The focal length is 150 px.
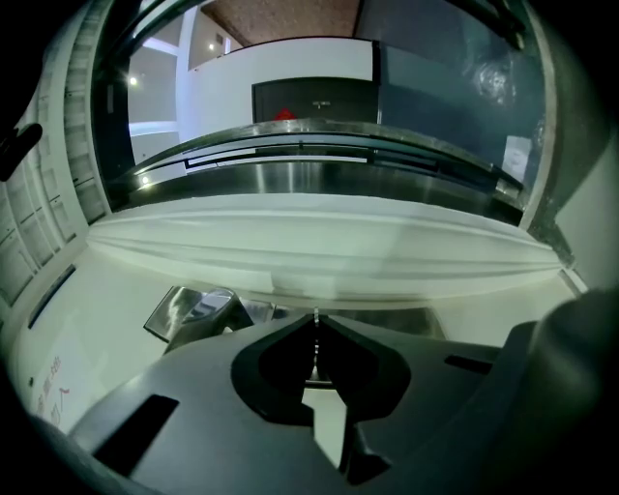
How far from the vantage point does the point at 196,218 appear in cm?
21.5

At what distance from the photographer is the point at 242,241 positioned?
178 mm

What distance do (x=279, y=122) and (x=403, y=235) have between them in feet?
1.35

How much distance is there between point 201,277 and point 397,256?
0.24 meters

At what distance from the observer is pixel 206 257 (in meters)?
0.16

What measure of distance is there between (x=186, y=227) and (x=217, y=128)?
408.7 cm

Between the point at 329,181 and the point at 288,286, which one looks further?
the point at 329,181

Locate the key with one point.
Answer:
(316, 315)

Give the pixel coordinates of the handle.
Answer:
[185, 314]

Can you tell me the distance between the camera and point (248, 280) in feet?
0.49

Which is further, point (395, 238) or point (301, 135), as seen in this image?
point (301, 135)

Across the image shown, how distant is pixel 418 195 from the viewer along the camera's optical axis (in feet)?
1.22

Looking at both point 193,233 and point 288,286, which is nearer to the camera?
point 288,286

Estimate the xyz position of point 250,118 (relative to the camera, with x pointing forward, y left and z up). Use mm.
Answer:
(2480, 1357, 2847)

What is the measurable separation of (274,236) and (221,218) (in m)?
0.10

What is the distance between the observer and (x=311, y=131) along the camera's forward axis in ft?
1.10

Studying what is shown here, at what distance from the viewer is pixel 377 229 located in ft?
0.61

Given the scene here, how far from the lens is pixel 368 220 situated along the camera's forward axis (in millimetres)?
196

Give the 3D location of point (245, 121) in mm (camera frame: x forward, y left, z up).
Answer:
(2503, 1475, 2802)
